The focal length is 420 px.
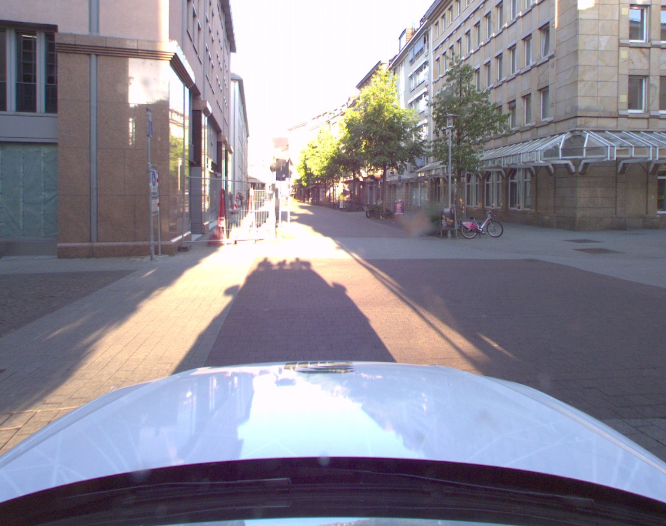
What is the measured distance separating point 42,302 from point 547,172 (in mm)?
20876

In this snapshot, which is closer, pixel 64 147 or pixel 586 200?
pixel 64 147

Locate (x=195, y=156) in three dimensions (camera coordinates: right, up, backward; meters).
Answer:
(-5.74, 4.37, -16.79)

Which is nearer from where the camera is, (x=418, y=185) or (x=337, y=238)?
(x=337, y=238)

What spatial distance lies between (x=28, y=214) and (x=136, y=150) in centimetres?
313

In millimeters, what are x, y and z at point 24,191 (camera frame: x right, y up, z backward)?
(-7729, 1757, -10040)

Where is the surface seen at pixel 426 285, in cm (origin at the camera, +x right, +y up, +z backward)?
(167, -36, -784)

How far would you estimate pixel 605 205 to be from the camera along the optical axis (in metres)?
18.6

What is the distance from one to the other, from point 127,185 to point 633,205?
2017cm

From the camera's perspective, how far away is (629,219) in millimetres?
18480

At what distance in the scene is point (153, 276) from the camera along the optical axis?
8153 millimetres

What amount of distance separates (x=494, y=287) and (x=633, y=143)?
14056 millimetres

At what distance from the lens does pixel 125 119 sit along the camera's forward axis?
32.8 ft

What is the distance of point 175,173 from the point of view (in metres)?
11.3

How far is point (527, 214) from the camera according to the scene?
2168 centimetres

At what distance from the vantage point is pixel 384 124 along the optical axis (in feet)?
97.2

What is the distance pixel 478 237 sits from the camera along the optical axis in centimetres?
1738

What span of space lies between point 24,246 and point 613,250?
53.9 feet

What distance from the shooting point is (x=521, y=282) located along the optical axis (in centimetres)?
812

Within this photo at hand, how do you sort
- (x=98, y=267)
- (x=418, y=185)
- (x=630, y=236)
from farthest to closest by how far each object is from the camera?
(x=418, y=185)
(x=630, y=236)
(x=98, y=267)

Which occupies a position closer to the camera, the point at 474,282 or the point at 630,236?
the point at 474,282

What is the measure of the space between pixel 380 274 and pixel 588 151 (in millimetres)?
14625

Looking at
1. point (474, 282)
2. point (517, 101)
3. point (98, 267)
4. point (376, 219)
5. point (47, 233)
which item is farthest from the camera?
point (376, 219)
